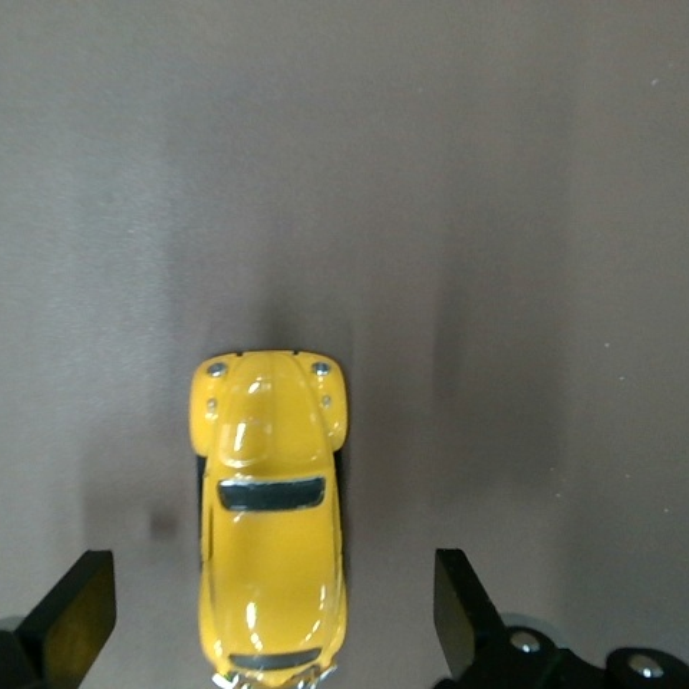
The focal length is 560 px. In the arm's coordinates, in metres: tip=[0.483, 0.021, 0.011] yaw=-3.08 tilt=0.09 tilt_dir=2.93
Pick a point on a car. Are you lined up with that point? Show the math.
Car: at (272, 517)
Spot straight below the gripper: (275, 561)
Offset right in the picture ≈ -0.001 m
Offset up in the picture ≈ 0.018 m
Picture right, in the arm's axes = (cos(yaw), sin(yaw)) = (cos(-3.08), sin(-3.08)) = (-0.998, -0.062)
Picture up, in the arm's axes = (-sin(yaw), cos(yaw)) = (0.062, -0.998)
Move = offset right · picture right + offset up · picture up = -0.001 · (-0.998, -0.062) + 0.018 · (0.062, -0.998) = (0.002, -0.018) m
Goal = tip + move = (0.483, 0.021) + (0.002, -0.018) = (0.485, 0.003) m
Distance to move = √(0.002² + (-0.018)²) = 0.018 m
Lined up (within 0.02 m)? 0.018 < 0.02, so yes
